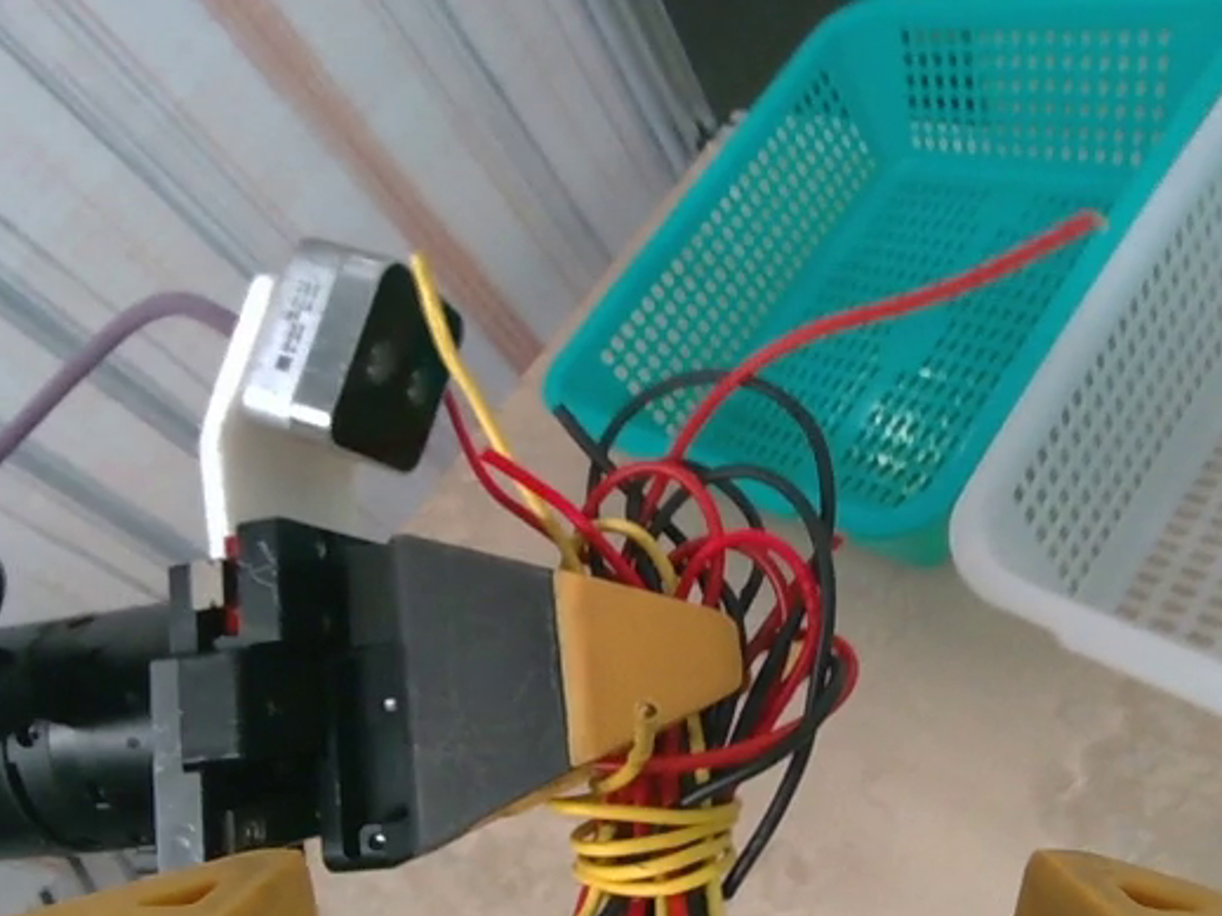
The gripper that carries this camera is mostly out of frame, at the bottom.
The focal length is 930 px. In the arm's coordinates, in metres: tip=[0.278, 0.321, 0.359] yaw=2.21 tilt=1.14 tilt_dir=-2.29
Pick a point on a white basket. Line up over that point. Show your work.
White basket: pixel (1190, 500)
Spot straight below the gripper: below the picture
Gap right in the picture ≈ 0.121 m
Gap up in the picture ≈ 0.252 m
Picture right, in the arm's axes = (cos(yaw), sin(yaw)) = (cos(2.21), sin(2.21)) = (-0.597, 0.803)
Picture up, in the arm's axes = (-sin(yaw), cos(yaw)) = (-0.803, -0.597)
Move = gap right · picture right + gap up · picture up = 0.121 · (-0.597, 0.803) + 0.252 · (-0.803, -0.597) = (-0.275, -0.053) m
Goal = tip + move = (0.278, 0.321) + (-0.275, -0.053) = (0.003, 0.268) m
Distance to move = √((-0.275)² + (-0.053)²) = 0.280 m
Already lined up (within 0.02 m)? 0.280 ≥ 0.02, so no
